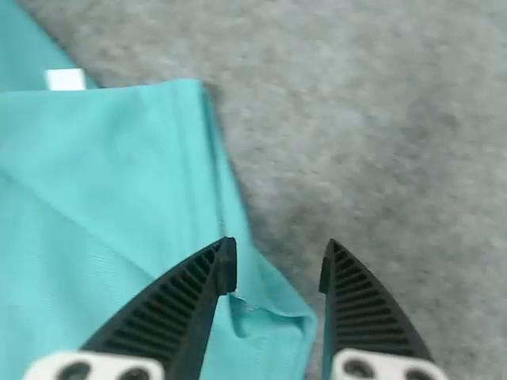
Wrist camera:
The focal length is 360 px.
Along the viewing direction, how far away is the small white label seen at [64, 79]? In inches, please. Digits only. 6.6
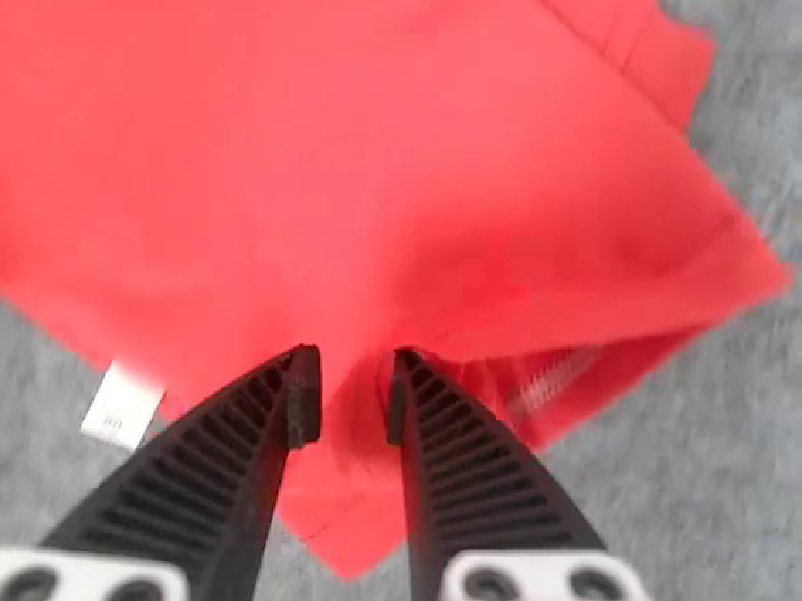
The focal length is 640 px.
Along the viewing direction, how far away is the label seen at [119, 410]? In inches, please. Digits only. 7.1
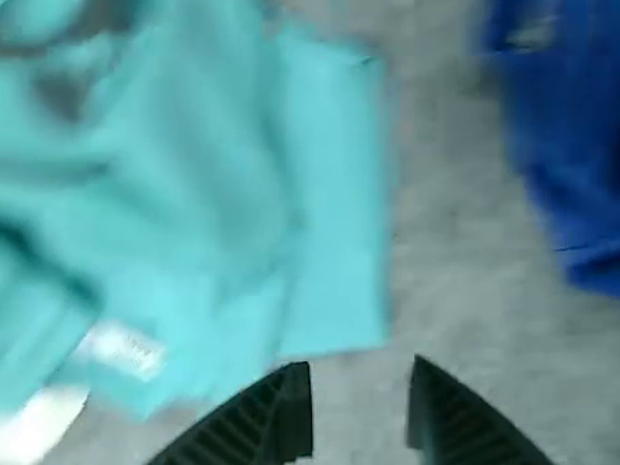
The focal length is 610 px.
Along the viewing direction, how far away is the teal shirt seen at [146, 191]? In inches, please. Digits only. 8.4
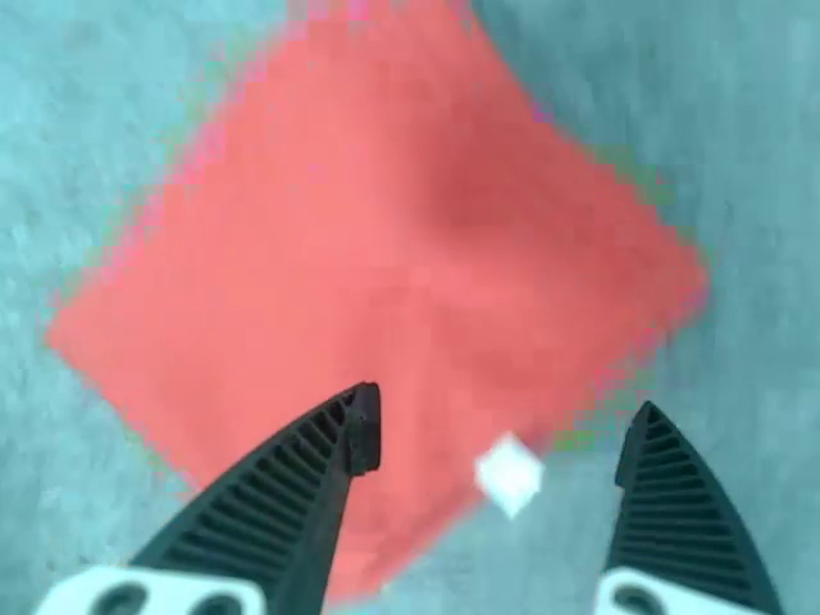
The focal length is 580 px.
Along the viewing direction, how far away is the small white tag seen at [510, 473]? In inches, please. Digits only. 8.0
